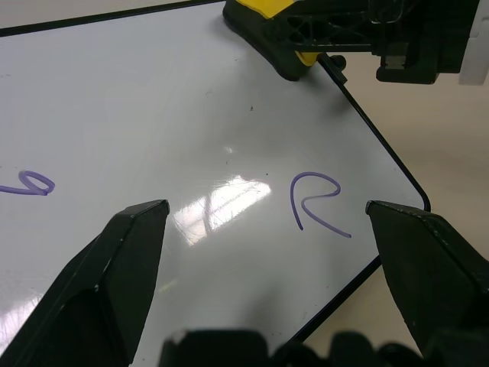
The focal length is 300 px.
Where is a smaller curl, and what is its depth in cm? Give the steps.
Location: (28, 184)
Endpoints: (27, 170), (27, 195)
Apparent size = 195 - 170 = 25 px
Real size ~ 1.1 cm
Distance from the camera = focal length * real size / apparent size = 300 * 1.1 / 25 = 13.2 cm
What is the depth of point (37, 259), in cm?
11.3
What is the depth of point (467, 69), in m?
0.125
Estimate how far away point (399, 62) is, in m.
0.136
